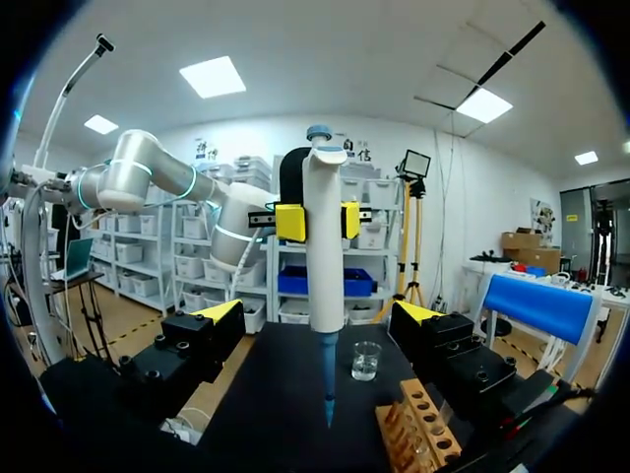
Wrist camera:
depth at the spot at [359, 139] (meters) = 2.40
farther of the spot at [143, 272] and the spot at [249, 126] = spot at [249, 126]
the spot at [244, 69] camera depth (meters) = 1.50
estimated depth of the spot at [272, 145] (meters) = 2.41
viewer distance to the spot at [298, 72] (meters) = 1.61
